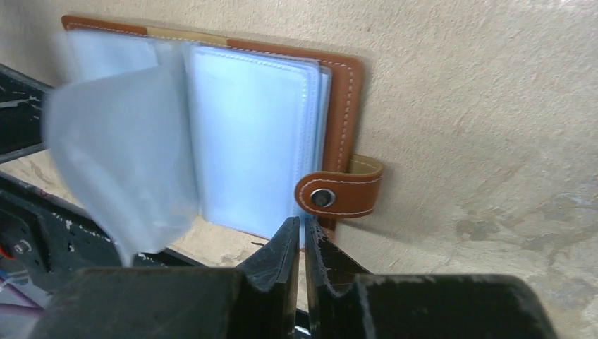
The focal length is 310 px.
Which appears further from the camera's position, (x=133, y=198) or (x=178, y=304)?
(x=133, y=198)

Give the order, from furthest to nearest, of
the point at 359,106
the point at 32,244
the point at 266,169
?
the point at 32,244 → the point at 266,169 → the point at 359,106

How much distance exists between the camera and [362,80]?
0.120 metres

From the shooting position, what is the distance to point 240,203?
0.539 feet

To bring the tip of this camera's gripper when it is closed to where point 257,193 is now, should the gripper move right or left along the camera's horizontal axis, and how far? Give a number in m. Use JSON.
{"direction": "left", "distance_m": 0.022}

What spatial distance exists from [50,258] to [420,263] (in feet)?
1.103

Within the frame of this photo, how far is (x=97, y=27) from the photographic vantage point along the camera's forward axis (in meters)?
0.153

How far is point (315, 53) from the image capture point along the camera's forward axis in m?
0.122

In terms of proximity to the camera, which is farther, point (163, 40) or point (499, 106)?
point (163, 40)

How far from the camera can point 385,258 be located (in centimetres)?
15.7

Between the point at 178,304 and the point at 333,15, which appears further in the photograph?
the point at 333,15

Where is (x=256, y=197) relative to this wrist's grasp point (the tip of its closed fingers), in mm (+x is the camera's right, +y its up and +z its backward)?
(-23, 14, -10)

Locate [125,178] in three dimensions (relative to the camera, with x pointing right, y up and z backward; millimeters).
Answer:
(-77, -2, -131)

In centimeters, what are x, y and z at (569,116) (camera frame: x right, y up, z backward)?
(8.9, 1.9, -10.2)

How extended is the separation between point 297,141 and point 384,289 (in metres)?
0.107

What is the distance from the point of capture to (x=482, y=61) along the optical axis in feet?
0.340

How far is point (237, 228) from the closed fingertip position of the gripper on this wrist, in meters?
0.046

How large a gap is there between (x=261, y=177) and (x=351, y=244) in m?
0.058

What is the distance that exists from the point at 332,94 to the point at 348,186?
0.123 ft

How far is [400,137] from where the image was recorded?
0.125 metres

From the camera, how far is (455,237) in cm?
13.7

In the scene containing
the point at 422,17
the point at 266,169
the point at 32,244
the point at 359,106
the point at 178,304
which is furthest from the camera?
the point at 32,244

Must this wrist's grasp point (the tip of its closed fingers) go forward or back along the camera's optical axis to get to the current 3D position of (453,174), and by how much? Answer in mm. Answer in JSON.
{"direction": "back", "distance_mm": 24}

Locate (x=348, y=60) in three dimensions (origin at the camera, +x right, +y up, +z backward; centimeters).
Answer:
(1.7, 4.4, -11.8)

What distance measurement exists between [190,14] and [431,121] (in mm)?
112

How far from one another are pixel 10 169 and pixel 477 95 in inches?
13.68

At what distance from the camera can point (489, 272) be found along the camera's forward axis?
5.48 inches
